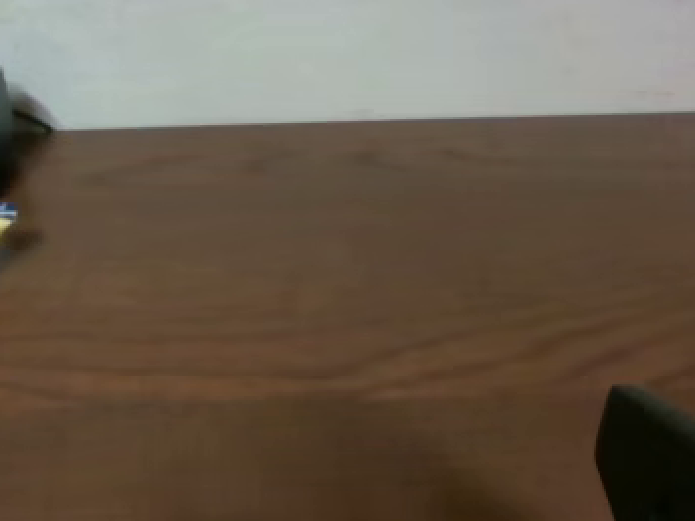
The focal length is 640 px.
camera to point x=288, y=286 longer than camera to point x=426, y=109?
no
Which sits further from the lens, point x=686, y=149 or point x=268, y=256?
point x=686, y=149
How far away does point x=660, y=337 sit from the point where this was shot, in centimeters? No need to be exact.
38 cm
Pick the nearer of point x=658, y=432 and point x=339, y=92.
point x=658, y=432
